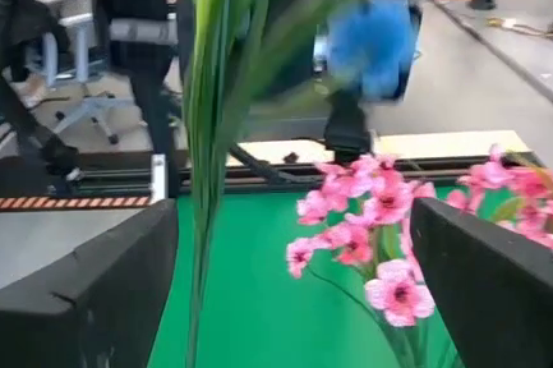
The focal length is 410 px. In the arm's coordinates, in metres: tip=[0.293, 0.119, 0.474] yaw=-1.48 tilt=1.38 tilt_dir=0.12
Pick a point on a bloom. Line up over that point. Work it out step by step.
Bloom: at (399, 297)
Where the gripper would land: below the picture
Offset right in the picture ≈ 0.059 m
Offset up in the picture ≈ 0.072 m
Picture right, in the arm's axes = (cos(yaw), sin(yaw)) = (cos(-1.48), sin(-1.48)) = (0.091, -0.996)
Picture up, in the arm's axes = (-sin(yaw), cos(yaw)) = (0.996, 0.091)
Move = offset right × picture right + offset up × picture up = 0.059 × (0.091, -0.996) + 0.072 × (0.996, 0.091) = (0.077, -0.052) m
New position = tip + move = (0.293, 0.119) + (0.077, -0.052) = (0.370, 0.067) m
Distance to move = √(0.077² + (-0.052)²) = 0.093 m
Lined up before moving (within 0.02 m)? 0.093 ≥ 0.02, so no
